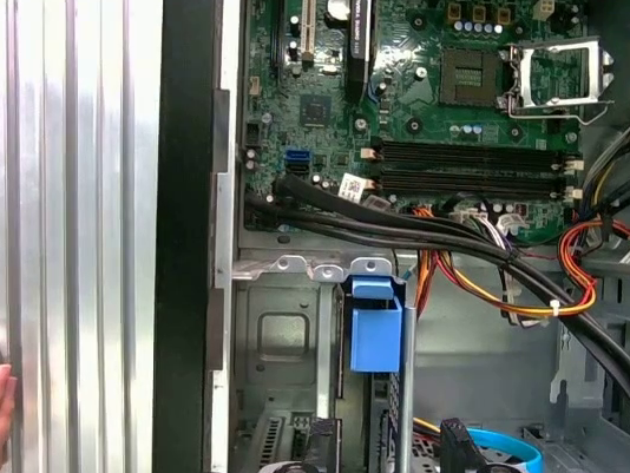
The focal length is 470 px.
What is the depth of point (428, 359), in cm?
35.9
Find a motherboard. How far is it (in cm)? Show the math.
Pixel: (382, 79)
Edges: (247, 103), (562, 103)
Span in the image = 562 − 247 = 315 px
True span ≈ 22.2 cm
Depth = focal length × true span / span in the image = 470 × 22.2 / 315 = 33.1 cm
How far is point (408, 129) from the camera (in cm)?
33.4
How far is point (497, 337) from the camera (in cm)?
36.4
